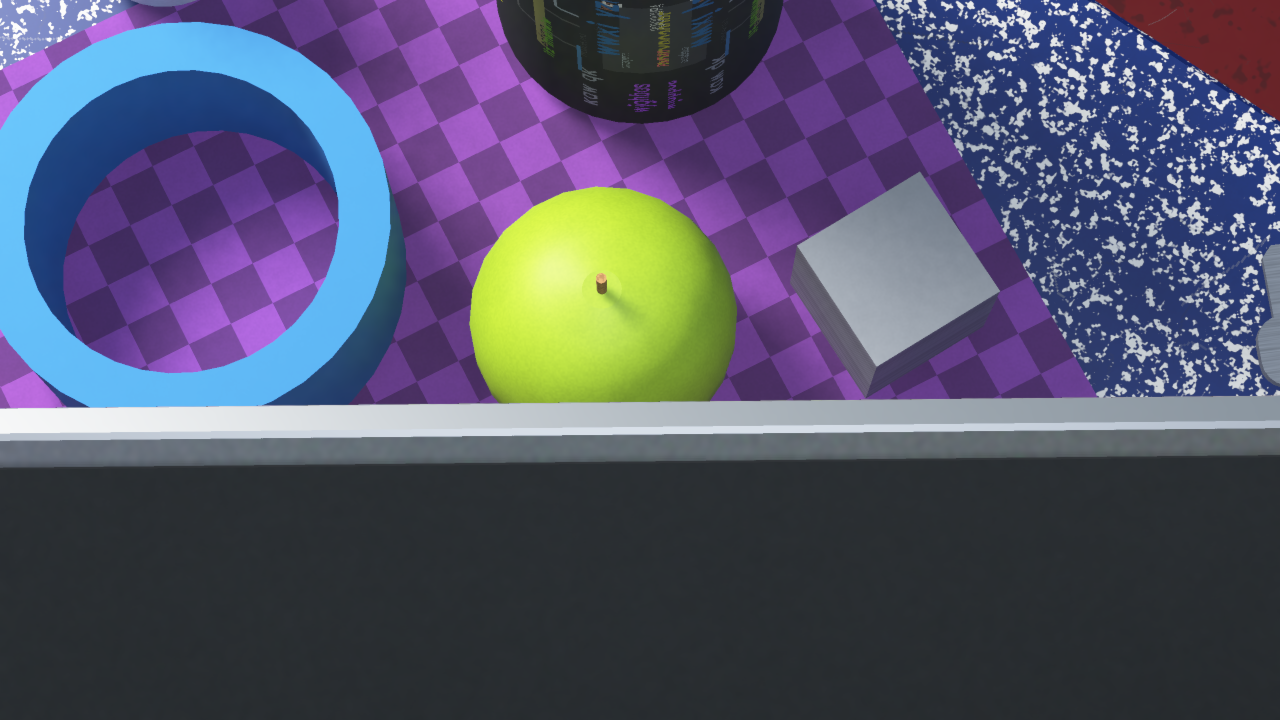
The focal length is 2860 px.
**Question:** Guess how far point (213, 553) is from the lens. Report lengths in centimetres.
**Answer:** 56.3 cm

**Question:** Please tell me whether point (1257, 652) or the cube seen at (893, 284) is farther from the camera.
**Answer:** the cube seen at (893, 284)

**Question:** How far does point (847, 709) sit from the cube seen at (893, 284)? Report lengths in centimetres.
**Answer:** 13.2 cm

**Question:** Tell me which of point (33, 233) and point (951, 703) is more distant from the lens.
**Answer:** point (33, 233)

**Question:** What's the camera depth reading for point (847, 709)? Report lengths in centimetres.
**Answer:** 60.5 cm

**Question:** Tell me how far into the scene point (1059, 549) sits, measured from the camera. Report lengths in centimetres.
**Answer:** 56.4 cm

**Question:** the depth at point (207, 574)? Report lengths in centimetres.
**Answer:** 56.8 cm

